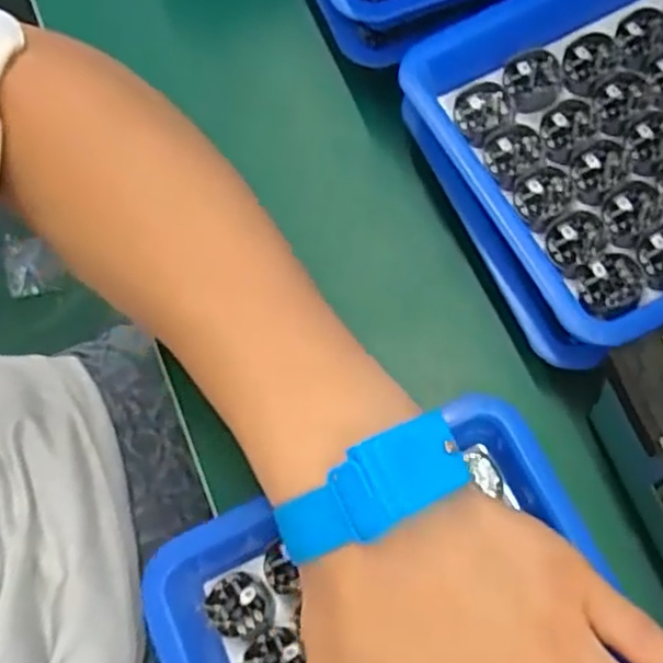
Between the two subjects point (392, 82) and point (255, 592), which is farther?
point (392, 82)

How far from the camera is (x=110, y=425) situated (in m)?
0.485

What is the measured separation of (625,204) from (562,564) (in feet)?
0.549

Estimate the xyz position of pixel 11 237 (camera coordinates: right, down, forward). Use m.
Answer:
(-0.472, -0.132, 1.247)

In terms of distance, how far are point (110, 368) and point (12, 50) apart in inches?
10.30

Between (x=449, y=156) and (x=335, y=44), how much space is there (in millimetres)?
107

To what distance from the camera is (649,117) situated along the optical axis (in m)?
0.324

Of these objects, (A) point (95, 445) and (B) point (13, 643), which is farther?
(A) point (95, 445)

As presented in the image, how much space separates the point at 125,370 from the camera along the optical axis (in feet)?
1.739

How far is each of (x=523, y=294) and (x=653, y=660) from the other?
0.167 meters

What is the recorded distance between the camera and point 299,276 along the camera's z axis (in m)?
0.278

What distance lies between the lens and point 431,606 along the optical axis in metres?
0.213

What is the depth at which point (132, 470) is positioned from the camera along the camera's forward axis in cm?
47.3

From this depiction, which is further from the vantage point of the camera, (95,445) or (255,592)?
(95,445)

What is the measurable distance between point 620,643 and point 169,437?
0.357 meters

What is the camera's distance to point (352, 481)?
216 millimetres

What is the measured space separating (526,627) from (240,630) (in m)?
0.134

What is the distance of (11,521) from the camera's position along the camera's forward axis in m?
0.402

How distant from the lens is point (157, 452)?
0.504 m

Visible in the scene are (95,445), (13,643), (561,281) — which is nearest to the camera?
(561,281)

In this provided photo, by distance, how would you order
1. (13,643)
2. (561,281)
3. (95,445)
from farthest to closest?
(95,445) > (13,643) > (561,281)

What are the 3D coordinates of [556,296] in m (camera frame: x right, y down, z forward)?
(0.097, -0.014, 0.296)

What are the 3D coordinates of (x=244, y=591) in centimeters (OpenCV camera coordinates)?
(-3.4, 11.2, 30.6)
